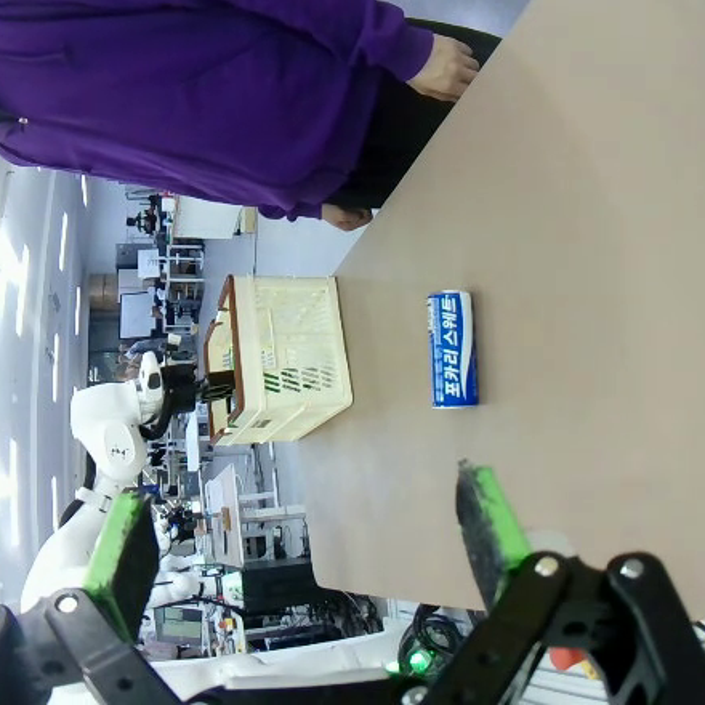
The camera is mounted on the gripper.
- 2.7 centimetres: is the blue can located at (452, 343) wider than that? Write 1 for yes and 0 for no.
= 1
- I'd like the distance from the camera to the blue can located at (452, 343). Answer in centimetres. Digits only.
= 58.3
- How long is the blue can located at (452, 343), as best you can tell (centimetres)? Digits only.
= 11.8
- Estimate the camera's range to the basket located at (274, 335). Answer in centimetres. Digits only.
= 83.4
